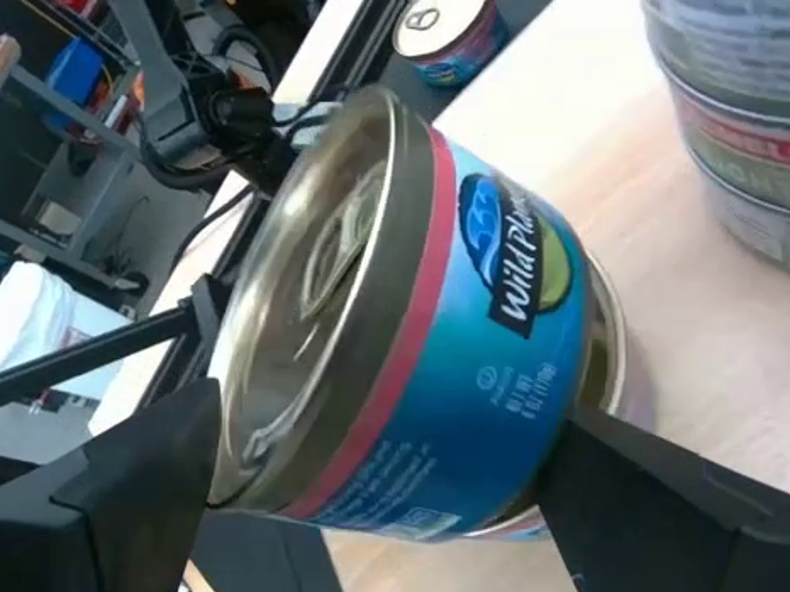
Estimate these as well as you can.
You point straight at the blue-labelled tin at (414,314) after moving 0 centimeters to the right and 3 centimeters up.
